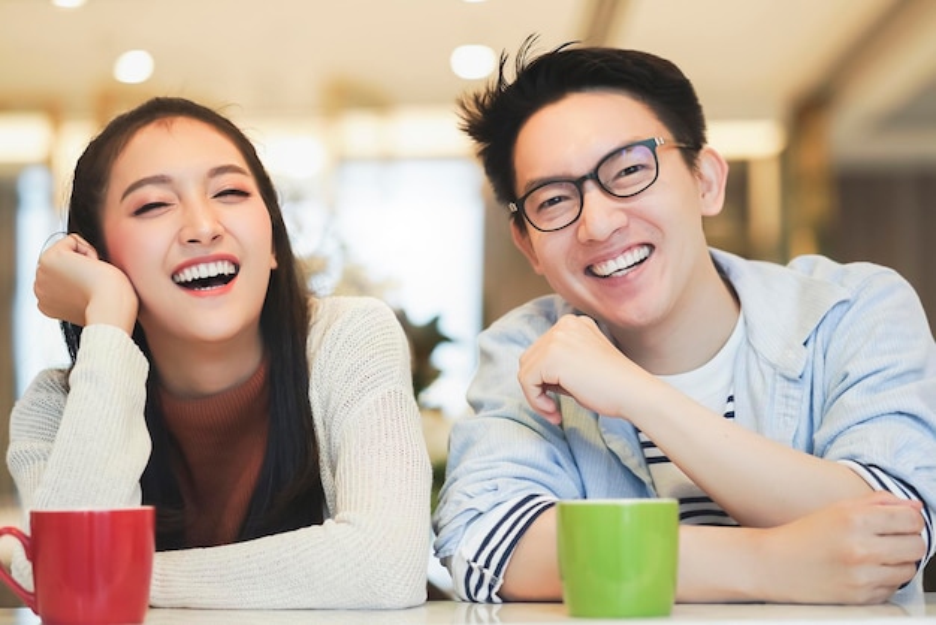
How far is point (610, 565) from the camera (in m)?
0.941
